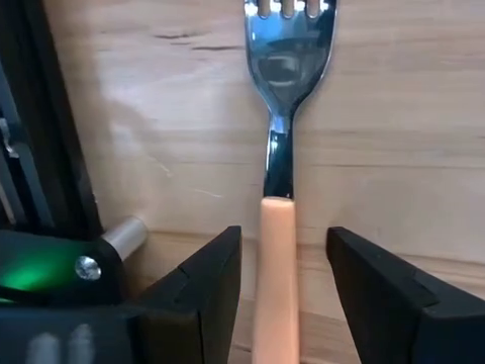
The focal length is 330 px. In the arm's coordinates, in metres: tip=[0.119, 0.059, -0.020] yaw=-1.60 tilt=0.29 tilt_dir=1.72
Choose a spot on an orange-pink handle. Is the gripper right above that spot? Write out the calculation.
Orange-pink handle: pixel (276, 344)
Where the gripper would land: (292, 242)
Offset right in the image ~ -0.001 m
Offset up in the image ~ -0.028 m
Image right, in the arm's axes = (cos(yaw), sin(yaw)) = (cos(-1.60), sin(-1.60)) = (-0.029, -1.000)
Image up, in the arm's axes = (-sin(yaw), cos(yaw)) = (1.000, -0.029)
Move = offset right * image right + offset up * image up = -0.001 * (-0.029, -1.000) + (-0.028) * (1.000, -0.029) = (-0.028, 0.002) m
Target = tip + move = (0.119, 0.059) + (-0.028, 0.002) = (0.091, 0.061) m
Length of the move = sqrt((-0.028)**2 + 0.002**2) = 0.028 m
Lined up (within 0.02 m)? 0.028 >= 0.02, so no
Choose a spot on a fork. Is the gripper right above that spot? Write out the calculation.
Fork: pixel (287, 39)
Where the gripper would land: (292, 242)
Offset right in the image ~ -0.002 m
Offset up in the image ~ 0.062 m
Image right, in the arm's axes = (cos(yaw), sin(yaw)) = (cos(-1.60), sin(-1.60)) = (-0.029, -1.000)
Image up, in the arm's axes = (-sin(yaw), cos(yaw)) = (1.000, -0.029)
Move = offset right * image right + offset up * image up = -0.002 * (-0.029, -1.000) + 0.062 * (1.000, -0.029) = (0.062, 0.000) m
Target = tip + move = (0.119, 0.059) + (0.062, 0.000) = (0.181, 0.059) m
Length of the move = sqrt(0.062**2 + 0.000**2) = 0.062 m
Lined up (within 0.02 m)? 0.062 >= 0.02, so no
